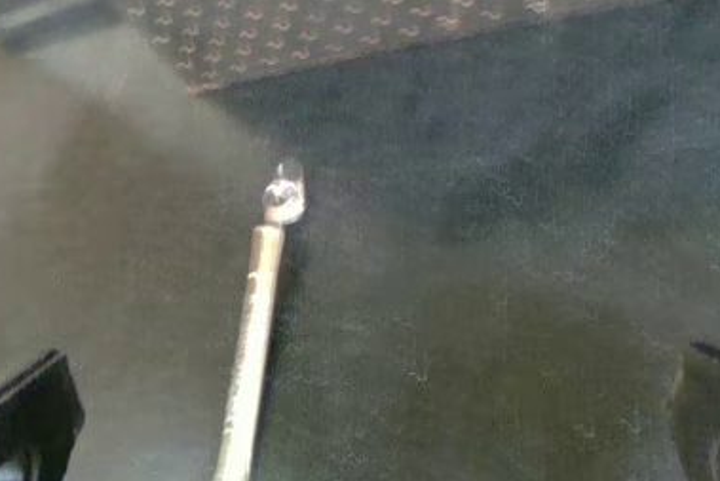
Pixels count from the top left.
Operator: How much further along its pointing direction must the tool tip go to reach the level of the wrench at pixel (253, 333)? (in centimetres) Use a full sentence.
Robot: Counting only the direction the gripper points, the wrench at pixel (253, 333) is ahead of the jaw tips by 17.7 centimetres.
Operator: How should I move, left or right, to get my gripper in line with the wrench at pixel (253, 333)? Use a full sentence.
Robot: With the gripper as reference, the wrench at pixel (253, 333) sits to the left.
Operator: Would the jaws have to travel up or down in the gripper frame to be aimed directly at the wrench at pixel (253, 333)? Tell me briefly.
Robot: You'd move down.
